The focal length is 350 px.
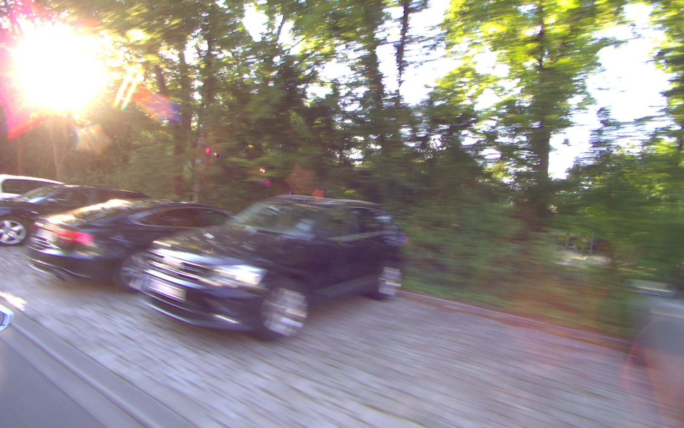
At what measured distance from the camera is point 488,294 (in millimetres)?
6427

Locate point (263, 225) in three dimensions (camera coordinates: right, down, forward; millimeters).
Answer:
(-1041, 29, 4542)

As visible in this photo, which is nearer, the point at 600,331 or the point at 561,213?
the point at 600,331

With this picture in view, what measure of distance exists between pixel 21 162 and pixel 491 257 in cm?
2522

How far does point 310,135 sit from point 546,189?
6.14m

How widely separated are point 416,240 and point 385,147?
2.45 metres

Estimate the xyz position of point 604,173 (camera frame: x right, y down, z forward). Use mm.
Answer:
(6045, -1122, 8144)

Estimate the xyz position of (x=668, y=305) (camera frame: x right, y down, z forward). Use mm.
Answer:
(3250, 788, 3513)

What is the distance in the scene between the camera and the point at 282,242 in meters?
3.94

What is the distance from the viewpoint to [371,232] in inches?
220

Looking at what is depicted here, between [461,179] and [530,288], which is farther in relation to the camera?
[461,179]

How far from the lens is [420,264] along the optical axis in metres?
8.52

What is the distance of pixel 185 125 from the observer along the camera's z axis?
13665 mm

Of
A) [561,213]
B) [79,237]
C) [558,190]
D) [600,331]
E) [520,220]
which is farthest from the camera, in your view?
[561,213]

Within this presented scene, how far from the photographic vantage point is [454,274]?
6790 millimetres

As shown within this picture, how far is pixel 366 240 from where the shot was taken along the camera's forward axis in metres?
5.23

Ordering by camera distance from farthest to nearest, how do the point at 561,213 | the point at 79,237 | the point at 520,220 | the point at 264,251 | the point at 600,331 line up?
the point at 561,213 > the point at 520,220 > the point at 600,331 > the point at 79,237 > the point at 264,251

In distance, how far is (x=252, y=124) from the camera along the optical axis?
30.5ft

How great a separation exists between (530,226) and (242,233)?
6.66 m

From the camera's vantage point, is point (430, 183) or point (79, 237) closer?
point (79, 237)

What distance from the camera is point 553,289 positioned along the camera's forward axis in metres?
5.81

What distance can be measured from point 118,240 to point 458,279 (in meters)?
5.76

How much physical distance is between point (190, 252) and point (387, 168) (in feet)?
16.7
